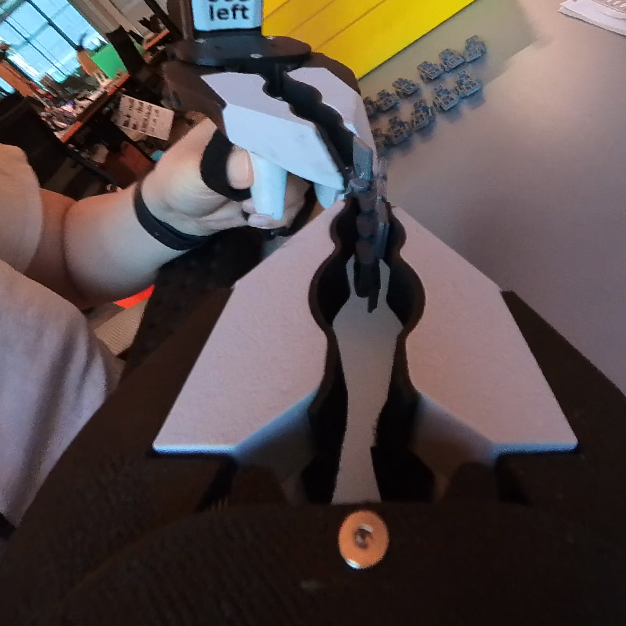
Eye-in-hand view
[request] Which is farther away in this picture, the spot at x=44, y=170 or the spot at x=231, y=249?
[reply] Of the spot at x=44, y=170 and the spot at x=231, y=249, the one with the larger depth is the spot at x=44, y=170.
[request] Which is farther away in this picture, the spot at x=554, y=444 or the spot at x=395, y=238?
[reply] Of the spot at x=554, y=444 and the spot at x=395, y=238, the one with the larger depth is the spot at x=395, y=238.
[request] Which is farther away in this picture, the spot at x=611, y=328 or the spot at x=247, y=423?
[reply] Of the spot at x=611, y=328 and the spot at x=247, y=423, the one with the larger depth is the spot at x=611, y=328.
